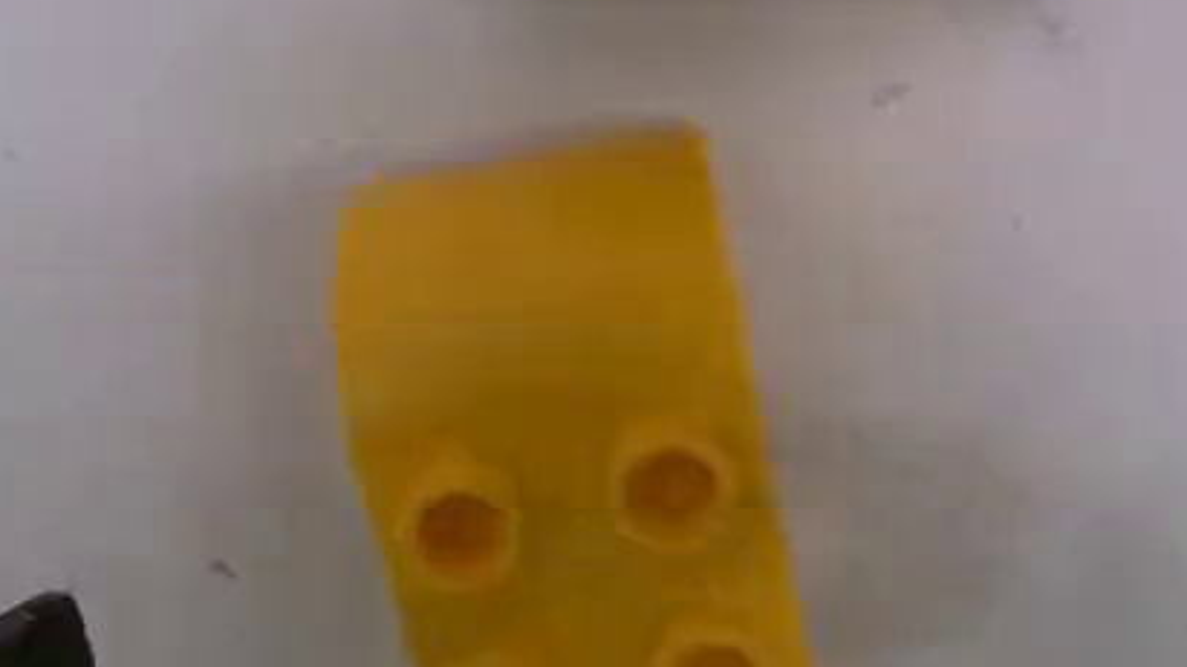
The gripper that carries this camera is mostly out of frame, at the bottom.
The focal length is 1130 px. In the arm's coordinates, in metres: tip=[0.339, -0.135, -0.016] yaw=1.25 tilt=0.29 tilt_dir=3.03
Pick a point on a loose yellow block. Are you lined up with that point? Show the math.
Loose yellow block: pixel (573, 474)
Spot straight below the gripper: (645, 650)
Gap right in the picture ≈ -0.005 m
Gap up in the picture ≈ 0.017 m
Picture right, in the arm's axes = (cos(yaw), sin(yaw)) = (cos(1.25), sin(1.25)) = (0.315, 0.949)
Picture up, in the arm's axes = (-sin(yaw), cos(yaw)) = (-0.949, 0.315)
Move = gap right × picture right + gap up × picture up = -0.005 × (0.315, 0.949) + 0.017 × (-0.949, 0.315) = (-0.018, 0.001) m
New position = tip + move = (0.339, -0.135) + (-0.018, 0.001) = (0.321, -0.134) m
Length of the move = √((-0.018)² + 0.001²) = 0.018 m
Lined up (within 0.02 m)? 0.018 < 0.02, so yes
